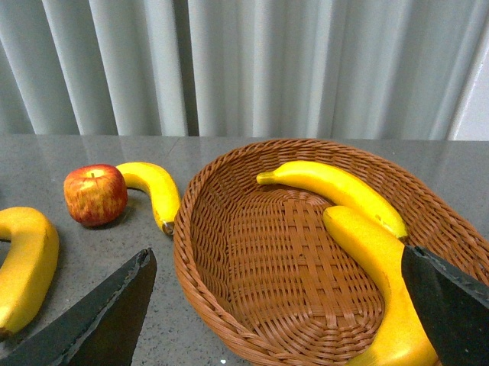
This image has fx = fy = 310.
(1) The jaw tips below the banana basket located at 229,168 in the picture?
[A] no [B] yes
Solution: B
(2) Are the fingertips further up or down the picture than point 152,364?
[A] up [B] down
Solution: A
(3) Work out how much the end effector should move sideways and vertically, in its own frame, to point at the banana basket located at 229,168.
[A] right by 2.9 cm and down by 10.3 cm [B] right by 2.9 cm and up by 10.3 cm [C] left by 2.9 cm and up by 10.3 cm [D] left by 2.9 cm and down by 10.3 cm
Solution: D
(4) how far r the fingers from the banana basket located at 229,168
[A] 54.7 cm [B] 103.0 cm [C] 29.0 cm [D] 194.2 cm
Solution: C
